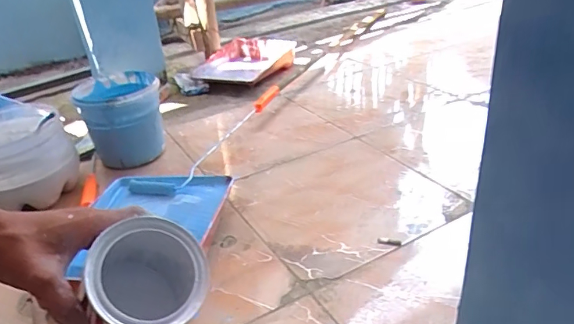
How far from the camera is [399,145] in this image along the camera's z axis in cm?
116.4

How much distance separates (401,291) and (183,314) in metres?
0.455

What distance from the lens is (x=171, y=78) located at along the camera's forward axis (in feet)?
5.708

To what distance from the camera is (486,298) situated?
42.8 cm

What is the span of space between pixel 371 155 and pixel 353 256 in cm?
36.0

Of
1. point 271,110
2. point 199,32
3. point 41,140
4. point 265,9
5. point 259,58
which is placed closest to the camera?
point 41,140

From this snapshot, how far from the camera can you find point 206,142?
1.290 meters

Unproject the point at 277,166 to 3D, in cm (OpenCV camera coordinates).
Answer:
(-2.4, 1.1, 115.6)

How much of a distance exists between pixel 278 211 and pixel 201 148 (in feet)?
1.241

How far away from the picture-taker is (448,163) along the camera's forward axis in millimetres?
1506

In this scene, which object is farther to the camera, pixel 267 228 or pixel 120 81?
pixel 120 81

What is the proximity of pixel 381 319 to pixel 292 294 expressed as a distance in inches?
5.95

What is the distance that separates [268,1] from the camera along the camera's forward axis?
2.643 meters

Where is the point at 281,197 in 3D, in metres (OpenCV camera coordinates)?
(-0.012, 0.079, 1.047)

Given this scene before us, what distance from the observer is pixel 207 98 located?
1.620 metres

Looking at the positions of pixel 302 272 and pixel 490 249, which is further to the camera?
pixel 302 272

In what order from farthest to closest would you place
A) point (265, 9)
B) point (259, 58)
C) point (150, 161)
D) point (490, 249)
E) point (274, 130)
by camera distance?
point (265, 9), point (259, 58), point (274, 130), point (150, 161), point (490, 249)

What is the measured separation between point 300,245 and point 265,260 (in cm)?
7.2

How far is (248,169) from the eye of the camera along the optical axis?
115.2 cm

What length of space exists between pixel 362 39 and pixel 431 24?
362 millimetres

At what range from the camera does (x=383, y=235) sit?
871 mm

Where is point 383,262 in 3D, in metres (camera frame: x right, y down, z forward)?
(0.171, 0.177, 0.822)
